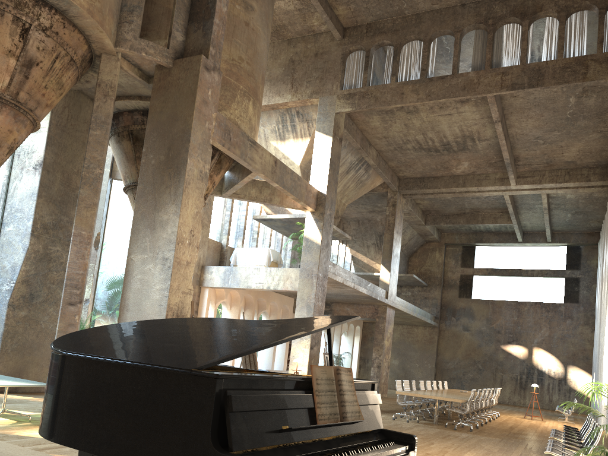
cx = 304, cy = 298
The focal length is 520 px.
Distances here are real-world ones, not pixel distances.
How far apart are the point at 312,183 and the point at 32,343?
29.2 ft

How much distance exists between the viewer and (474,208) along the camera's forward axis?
82.9 ft

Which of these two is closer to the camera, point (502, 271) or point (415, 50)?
point (415, 50)

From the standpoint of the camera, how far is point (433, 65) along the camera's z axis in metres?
15.0

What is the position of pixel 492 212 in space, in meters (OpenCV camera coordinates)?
(9.29, -4.22, 25.71)

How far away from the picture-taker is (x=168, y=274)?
8863mm

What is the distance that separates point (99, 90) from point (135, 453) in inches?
359

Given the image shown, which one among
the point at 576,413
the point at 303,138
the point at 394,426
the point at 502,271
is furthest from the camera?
the point at 502,271

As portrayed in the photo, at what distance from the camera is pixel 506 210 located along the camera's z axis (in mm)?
25115

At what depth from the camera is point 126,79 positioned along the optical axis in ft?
34.2

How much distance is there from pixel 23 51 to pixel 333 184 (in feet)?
31.0

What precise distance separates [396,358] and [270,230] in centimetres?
1308

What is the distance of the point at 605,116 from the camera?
607 inches

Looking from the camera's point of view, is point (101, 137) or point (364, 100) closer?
point (101, 137)

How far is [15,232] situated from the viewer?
1054cm

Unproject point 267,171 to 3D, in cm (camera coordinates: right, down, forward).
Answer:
(-91, -319, 1307)

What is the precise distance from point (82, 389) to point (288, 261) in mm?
21251

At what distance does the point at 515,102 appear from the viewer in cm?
1522

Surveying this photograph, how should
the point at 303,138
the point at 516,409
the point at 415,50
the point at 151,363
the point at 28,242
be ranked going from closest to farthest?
the point at 151,363, the point at 28,242, the point at 415,50, the point at 303,138, the point at 516,409

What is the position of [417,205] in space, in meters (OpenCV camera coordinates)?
(5.61, -4.61, 25.76)

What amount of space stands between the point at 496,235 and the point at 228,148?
70.8ft

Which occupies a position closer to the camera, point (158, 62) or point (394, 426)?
point (158, 62)

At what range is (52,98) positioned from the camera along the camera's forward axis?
9075 millimetres
